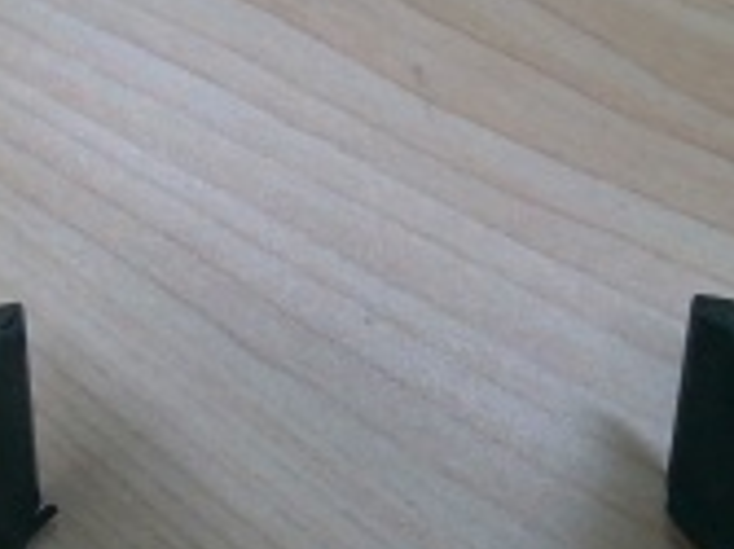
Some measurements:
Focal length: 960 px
Q: What depth would a depth sensor at the camera report for point (336,50)? (in centimetres) A rough figure will do.
A: 14 centimeters.
Q: Distance from camera to point (639,309): does it exceed 20 centimeters?
A: No.
Q: what is distance between point (639,309) and point (173,489)
(in centimetres) A rough figure will do.
A: 6 centimeters.
Q: camera to point (428,432) distance pls
(in centimetres) A rough figure will do.
A: 11 centimeters.
Q: How much distance separates the camera from point (173,489)? (in centimetres) A rough figure will do.
A: 10 centimeters.
